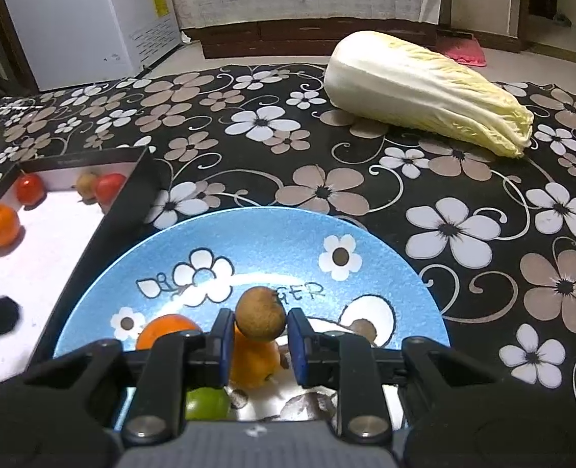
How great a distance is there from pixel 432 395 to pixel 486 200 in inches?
9.77

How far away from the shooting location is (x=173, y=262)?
23.5 cm

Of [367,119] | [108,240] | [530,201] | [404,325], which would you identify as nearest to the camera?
[404,325]

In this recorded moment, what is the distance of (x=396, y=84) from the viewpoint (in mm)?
304

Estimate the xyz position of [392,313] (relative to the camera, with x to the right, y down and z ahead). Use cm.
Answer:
(5.6, 4.2, 19.5)

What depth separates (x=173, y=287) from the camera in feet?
0.759

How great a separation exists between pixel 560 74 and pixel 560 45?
23.15 inches

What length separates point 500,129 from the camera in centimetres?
28.6

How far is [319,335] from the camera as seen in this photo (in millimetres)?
106

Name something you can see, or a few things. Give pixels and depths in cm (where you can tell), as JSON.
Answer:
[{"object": "orange fruit", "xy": [255, 360], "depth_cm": 17.3}, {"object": "blue plate", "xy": [380, 263], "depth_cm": 20.6}, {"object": "small brown fruit", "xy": [260, 313], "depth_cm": 13.9}, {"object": "green fruit", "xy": [207, 403]}]

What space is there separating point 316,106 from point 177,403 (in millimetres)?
374

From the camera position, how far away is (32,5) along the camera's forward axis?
1431 mm

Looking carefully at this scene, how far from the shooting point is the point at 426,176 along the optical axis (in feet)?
0.974

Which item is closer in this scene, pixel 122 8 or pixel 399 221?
pixel 399 221

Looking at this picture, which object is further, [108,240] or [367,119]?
[367,119]

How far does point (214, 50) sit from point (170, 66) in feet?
0.856

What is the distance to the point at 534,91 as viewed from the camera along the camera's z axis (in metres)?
0.392

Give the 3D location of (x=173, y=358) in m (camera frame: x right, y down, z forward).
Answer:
(-0.027, 0.030, 0.084)
